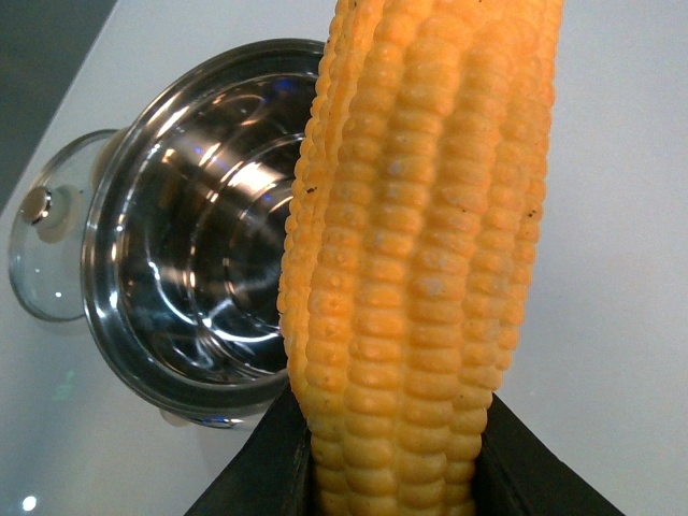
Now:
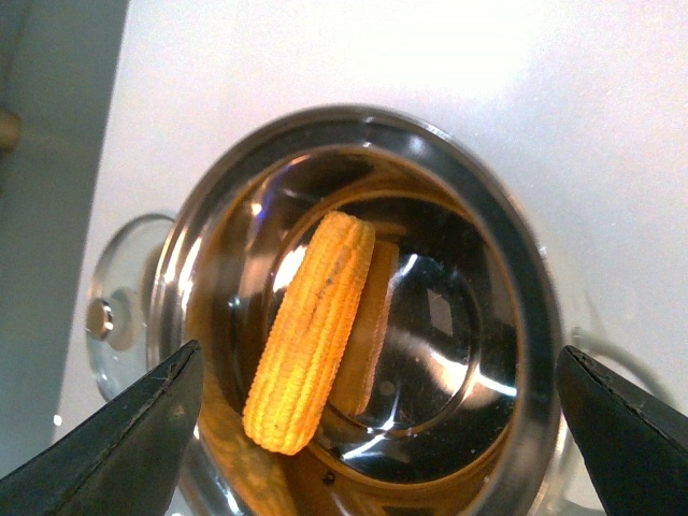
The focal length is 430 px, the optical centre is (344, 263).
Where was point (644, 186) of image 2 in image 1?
hidden
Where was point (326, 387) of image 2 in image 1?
hidden
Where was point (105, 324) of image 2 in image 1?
[41, 211]
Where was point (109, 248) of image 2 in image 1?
[62, 152]
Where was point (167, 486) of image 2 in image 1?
on the gripper
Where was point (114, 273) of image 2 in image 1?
[61, 173]
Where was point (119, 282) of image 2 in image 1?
[65, 180]
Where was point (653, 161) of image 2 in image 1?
hidden
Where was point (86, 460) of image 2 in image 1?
on the gripper
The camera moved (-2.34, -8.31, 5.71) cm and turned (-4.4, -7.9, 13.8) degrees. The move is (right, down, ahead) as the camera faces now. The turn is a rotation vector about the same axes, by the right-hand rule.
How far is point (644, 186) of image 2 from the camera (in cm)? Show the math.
In image 1: hidden, so can't triangulate
Depth ≈ 26.0 cm
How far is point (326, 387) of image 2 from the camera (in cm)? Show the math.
In image 1: hidden, so can't triangulate
Depth ≈ 27.7 cm
